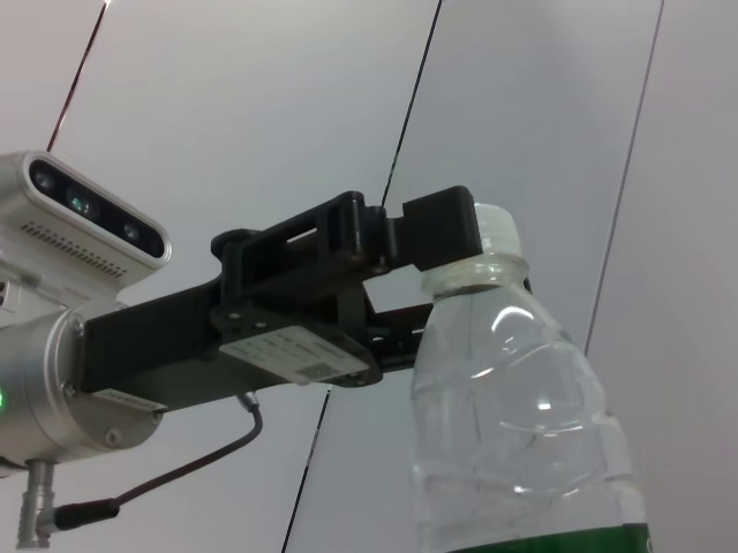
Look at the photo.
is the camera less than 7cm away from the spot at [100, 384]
no

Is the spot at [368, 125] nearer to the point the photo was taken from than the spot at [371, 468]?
no

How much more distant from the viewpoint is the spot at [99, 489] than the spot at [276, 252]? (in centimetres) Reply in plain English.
Something like 61.5cm.

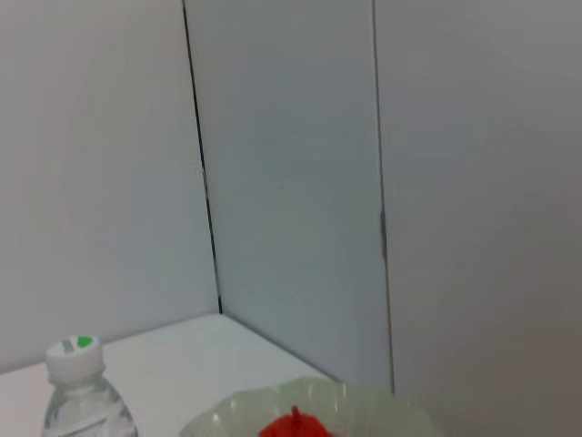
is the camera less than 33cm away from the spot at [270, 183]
no

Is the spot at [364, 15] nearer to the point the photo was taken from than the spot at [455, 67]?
no

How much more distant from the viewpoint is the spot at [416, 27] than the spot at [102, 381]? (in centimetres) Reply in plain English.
Something like 9.8cm.

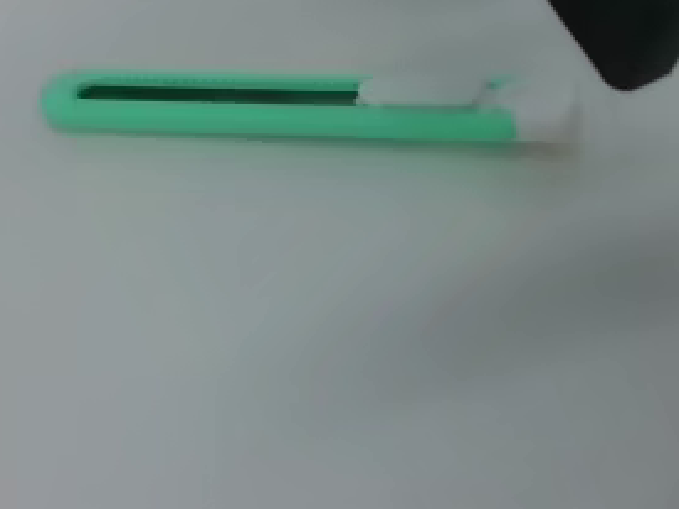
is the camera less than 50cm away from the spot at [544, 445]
yes

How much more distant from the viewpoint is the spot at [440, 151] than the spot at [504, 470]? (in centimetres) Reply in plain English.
Something like 5.5cm.

